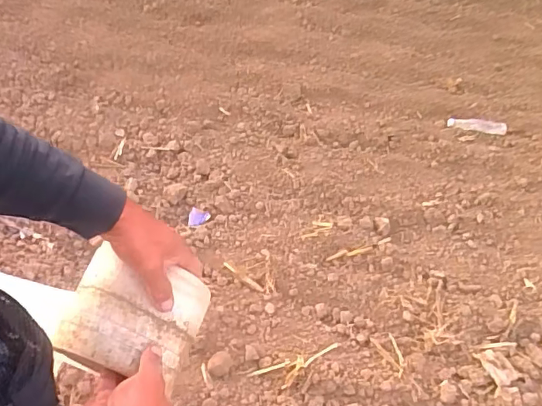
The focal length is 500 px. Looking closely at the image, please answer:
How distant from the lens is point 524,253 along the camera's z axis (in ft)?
5.885

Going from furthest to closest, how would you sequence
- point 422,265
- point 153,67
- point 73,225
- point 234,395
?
point 153,67 > point 422,265 > point 234,395 > point 73,225

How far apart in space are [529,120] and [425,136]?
488mm

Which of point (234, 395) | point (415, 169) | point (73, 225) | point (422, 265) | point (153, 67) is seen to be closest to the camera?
point (73, 225)

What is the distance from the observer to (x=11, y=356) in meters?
0.464

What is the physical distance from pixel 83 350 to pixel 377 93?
1.953m

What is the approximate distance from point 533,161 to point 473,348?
0.896m

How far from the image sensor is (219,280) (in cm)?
171.3

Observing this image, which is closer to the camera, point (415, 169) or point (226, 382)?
point (226, 382)

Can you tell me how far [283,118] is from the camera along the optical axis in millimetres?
2180

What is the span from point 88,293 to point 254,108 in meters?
1.728

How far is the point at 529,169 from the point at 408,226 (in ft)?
1.909

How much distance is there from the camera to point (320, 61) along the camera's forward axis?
2384 millimetres

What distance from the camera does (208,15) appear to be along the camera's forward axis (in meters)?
2.614

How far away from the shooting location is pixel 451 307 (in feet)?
5.328

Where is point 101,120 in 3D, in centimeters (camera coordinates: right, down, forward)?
(-75.4, -36.6, 220.0)

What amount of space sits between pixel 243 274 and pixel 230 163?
0.515 metres

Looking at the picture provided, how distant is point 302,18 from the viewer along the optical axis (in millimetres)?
2552

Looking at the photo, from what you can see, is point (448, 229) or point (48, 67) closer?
point (448, 229)

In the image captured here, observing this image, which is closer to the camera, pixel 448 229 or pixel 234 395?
pixel 234 395

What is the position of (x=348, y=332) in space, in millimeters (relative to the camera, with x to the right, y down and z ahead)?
(247, 412, 1599)

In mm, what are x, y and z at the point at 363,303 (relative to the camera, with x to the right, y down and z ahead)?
(306, 334, 1666)

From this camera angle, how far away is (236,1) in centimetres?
268.5
